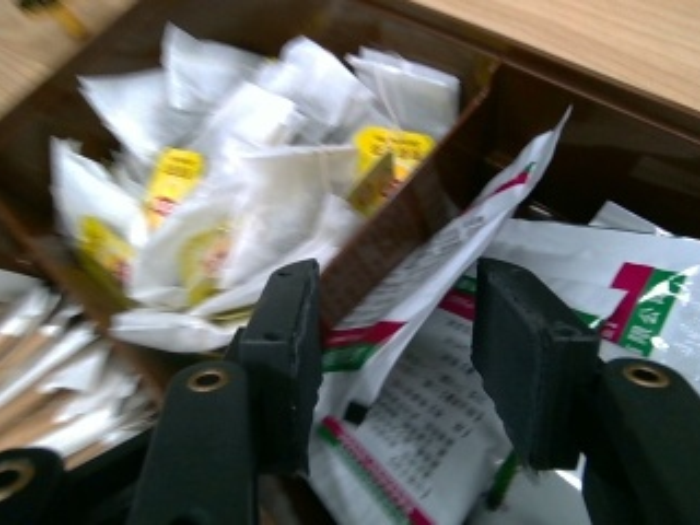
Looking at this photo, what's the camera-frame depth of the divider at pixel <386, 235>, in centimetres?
Maybe 13.2 centimetres.
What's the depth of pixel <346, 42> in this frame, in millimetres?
Close to 171 millimetres.
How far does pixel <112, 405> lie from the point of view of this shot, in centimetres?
About 12.8 centimetres.
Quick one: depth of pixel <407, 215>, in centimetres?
The camera is 13.6 centimetres from pixel <407, 215>.
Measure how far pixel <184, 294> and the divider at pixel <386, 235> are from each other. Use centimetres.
I get 6.0 centimetres.
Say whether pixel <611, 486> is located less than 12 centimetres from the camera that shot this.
yes
